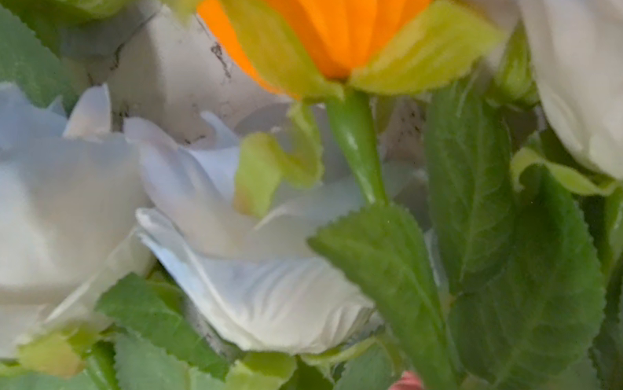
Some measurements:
sensor-to-spot at (40, 167) distance - 118mm
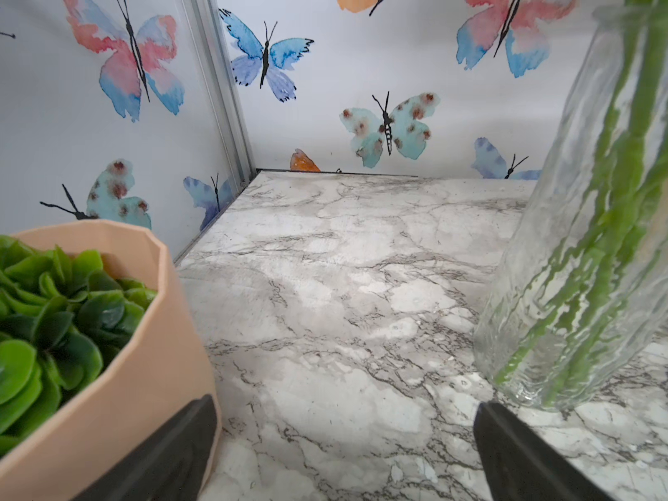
sensor-to-spot at (59, 118) distance - 278mm
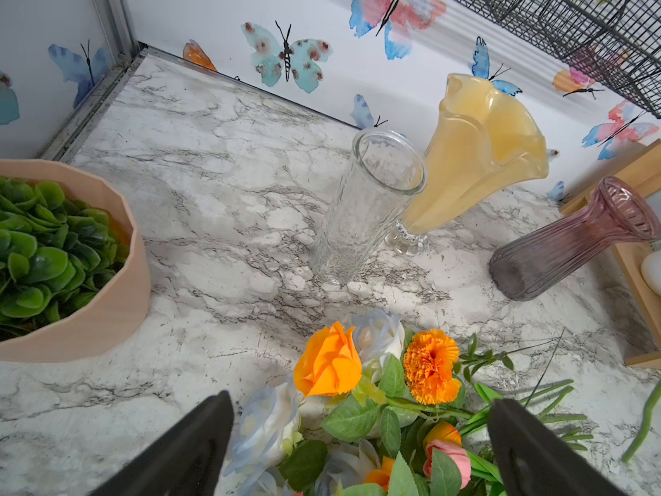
sensor-to-spot at (419, 293) distance - 429mm
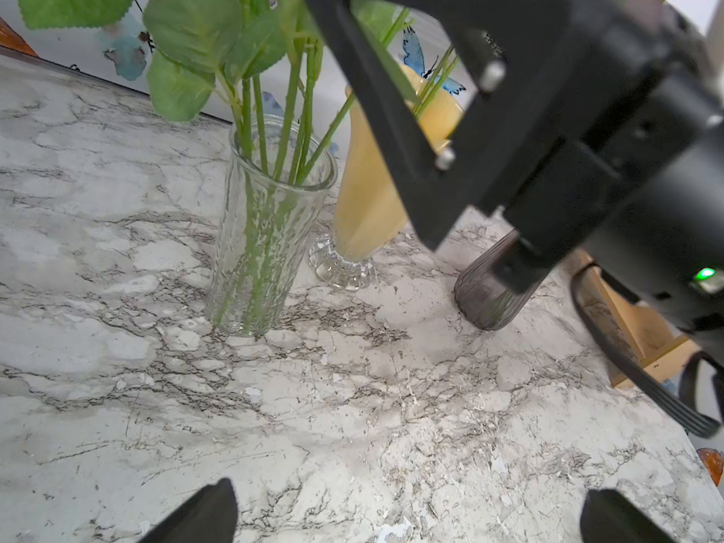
sensor-to-spot at (703, 178) distance - 77mm
